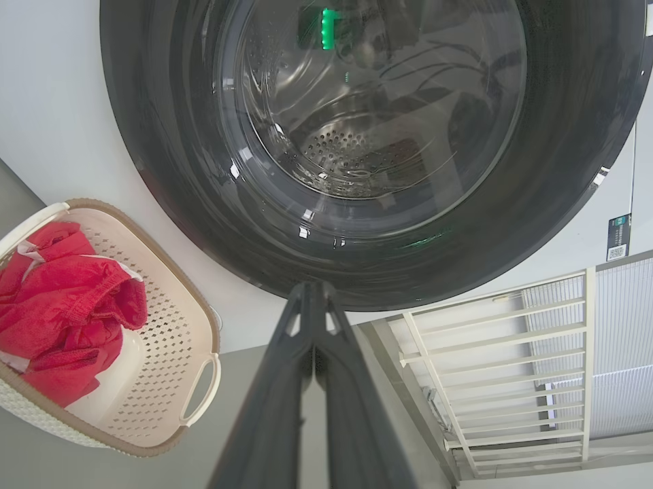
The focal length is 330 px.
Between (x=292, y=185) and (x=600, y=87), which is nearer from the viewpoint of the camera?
(x=600, y=87)

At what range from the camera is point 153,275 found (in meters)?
0.496

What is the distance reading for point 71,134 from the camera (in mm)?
440

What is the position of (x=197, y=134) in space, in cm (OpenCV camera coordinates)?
(-15.9, -13.6, 40.7)

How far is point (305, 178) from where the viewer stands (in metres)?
0.450

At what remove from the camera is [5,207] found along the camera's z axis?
0.413 m

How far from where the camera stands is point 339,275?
467 millimetres

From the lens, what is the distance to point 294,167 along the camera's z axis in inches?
17.58

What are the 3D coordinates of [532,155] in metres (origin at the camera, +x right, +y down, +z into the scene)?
(0.214, -0.092, 0.353)

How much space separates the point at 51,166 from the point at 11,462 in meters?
0.397

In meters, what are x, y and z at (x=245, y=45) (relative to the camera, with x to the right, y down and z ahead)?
(-0.089, -0.220, 0.365)

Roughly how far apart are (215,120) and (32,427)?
0.451 metres

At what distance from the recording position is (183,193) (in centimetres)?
43.7

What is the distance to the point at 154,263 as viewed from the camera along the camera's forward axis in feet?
1.588

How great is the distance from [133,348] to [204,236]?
256 mm

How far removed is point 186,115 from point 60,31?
0.185 meters

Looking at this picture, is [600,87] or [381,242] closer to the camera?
[600,87]

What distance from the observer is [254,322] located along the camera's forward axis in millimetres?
540

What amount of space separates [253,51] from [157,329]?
452 mm

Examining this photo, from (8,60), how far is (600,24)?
0.662 metres
